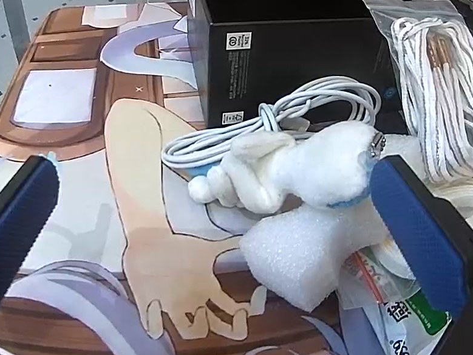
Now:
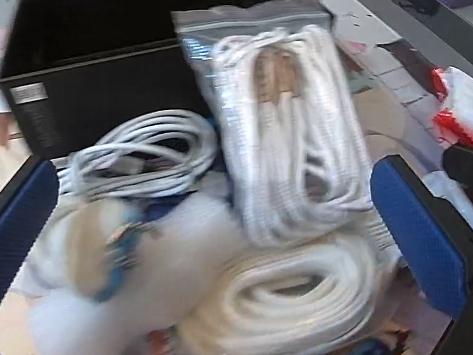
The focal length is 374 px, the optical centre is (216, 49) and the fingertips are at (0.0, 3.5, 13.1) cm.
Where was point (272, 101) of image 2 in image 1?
[438, 68]
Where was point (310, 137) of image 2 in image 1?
[464, 98]
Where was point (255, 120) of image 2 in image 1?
[430, 80]
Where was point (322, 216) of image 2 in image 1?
out of view
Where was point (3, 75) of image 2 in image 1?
[216, 20]
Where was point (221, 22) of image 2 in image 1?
[393, 7]
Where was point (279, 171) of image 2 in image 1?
[449, 119]
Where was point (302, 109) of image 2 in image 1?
[458, 77]
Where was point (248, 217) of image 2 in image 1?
[428, 154]
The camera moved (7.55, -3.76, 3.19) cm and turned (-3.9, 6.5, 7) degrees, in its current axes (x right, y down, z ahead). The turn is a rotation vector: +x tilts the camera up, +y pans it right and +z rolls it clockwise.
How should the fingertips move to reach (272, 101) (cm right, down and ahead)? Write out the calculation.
Same point in image 1: (438, 68)
Lens distortion: too large to triangulate
Depth by eye: about 15.5 cm
Right of the camera = (x - centre x) * depth / focal length = (272 - 216) * 15.5 / 374 = 2.3 cm
Down from the camera = (y - centre y) * depth / focal length = (101 - 49) * 15.5 / 374 = 2.2 cm
Offset = (right, down, depth) - fingertips = (2.3, 2.2, 15.5) - (0.0, 3.5, 13.1) = (2.3, -1.3, 2.4) cm
Between the fingers? no
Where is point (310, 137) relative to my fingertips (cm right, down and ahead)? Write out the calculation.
Same point in image 1: (464, 98)
Lens distortion: too large to triangulate
Depth by eye: about 15.0 cm
Right of the camera = (x - centre x) * depth / focal length = (310 - 216) * 15.0 / 374 = 3.8 cm
Down from the camera = (y - centre y) * depth / focal length = (137 - 49) * 15.0 / 374 = 3.5 cm
Offset = (right, down, depth) - fingertips = (3.8, 3.5, 15.0) - (0.0, 3.5, 13.1) = (3.8, 0.0, 1.9) cm
Between the fingers? no
